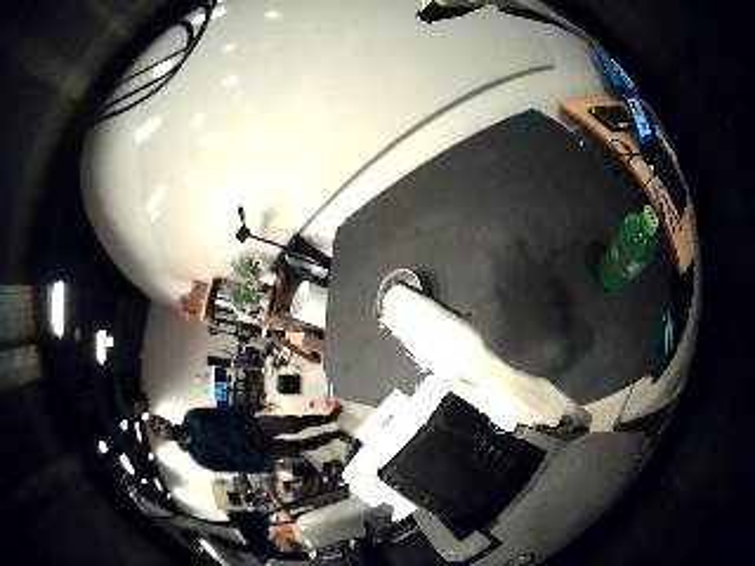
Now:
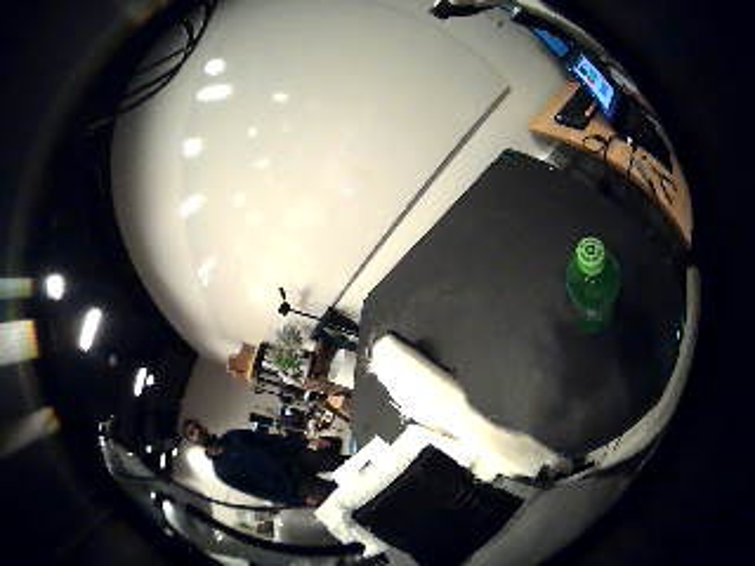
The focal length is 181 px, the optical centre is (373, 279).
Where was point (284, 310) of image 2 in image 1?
[242, 236]
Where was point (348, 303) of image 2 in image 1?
[317, 229]
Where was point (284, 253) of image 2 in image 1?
[248, 165]
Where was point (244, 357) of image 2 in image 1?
[196, 296]
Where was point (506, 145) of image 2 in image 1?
[532, 105]
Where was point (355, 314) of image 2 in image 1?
[322, 243]
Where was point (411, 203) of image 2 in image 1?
[415, 128]
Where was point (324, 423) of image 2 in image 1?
[281, 360]
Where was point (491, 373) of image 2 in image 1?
[508, 315]
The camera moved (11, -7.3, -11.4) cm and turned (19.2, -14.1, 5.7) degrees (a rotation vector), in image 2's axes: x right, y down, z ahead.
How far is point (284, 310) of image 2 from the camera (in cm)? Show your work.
Same point in image 1: (242, 236)
Lens distortion: too large to triangulate
Depth ≈ 129.7 cm
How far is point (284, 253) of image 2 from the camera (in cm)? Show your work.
Same point in image 1: (248, 165)
Lens distortion: too large to triangulate
Depth ≈ 108.7 cm
